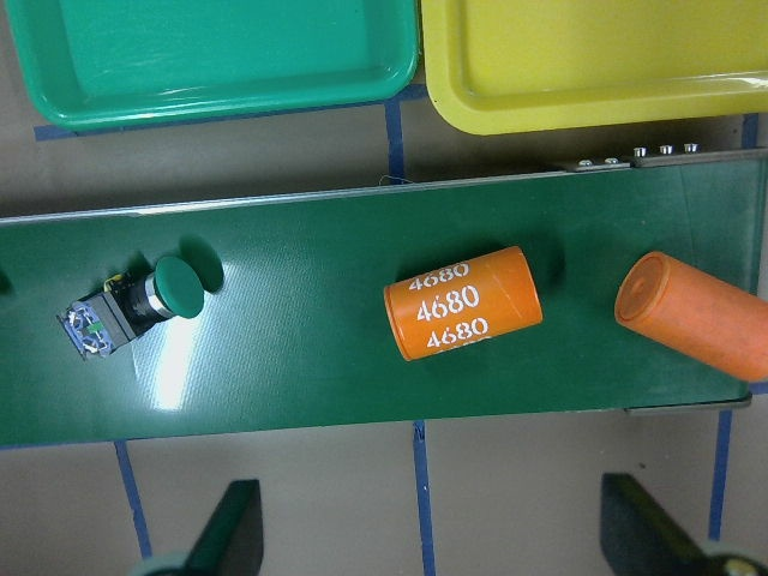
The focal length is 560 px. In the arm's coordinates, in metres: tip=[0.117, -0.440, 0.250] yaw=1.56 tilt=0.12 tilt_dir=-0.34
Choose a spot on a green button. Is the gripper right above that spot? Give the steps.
Green button: at (177, 282)
Spot straight below the gripper: (418, 333)
Error right in the image ≈ -0.140 m
Error up in the image ≈ 0.026 m
Image right, in the arm's axes = (cos(yaw), sin(yaw)) = (cos(1.56), sin(1.56)) = (0.011, 1.000)
Image up, in the arm's axes = (-sin(yaw), cos(yaw)) = (-1.000, 0.011)
Move = error right × image right + error up × image up = -0.140 × (0.011, 1.000) + 0.026 × (-1.000, 0.011) = (-0.028, -0.140) m
New position = tip + move = (0.117, -0.440) + (-0.028, -0.140) = (0.089, -0.580) m
Length of the move = √((-0.028)² + (-0.140)²) = 0.143 m
Lined up (within 0.02 m)? 0.143 ≥ 0.02, so no
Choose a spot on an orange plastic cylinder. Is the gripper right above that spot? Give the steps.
Orange plastic cylinder: at (473, 300)
Spot straight below the gripper: (418, 333)
Error right in the image ≈ 0.030 m
Error up in the image ≈ 0.018 m
Image right, in the arm's axes = (cos(yaw), sin(yaw)) = (cos(1.56), sin(1.56)) = (0.011, 1.000)
Image up, in the arm's axes = (-sin(yaw), cos(yaw)) = (-1.000, 0.011)
Move = error right × image right + error up × image up = 0.030 × (0.011, 1.000) + 0.018 × (-1.000, 0.011) = (-0.018, 0.030) m
New position = tip + move = (0.117, -0.440) + (-0.018, 0.030) = (0.099, -0.410) m
Length of the move = √((-0.018)² + 0.030²) = 0.035 m
Lined up (within 0.02 m)? 0.035 ≥ 0.02, so no
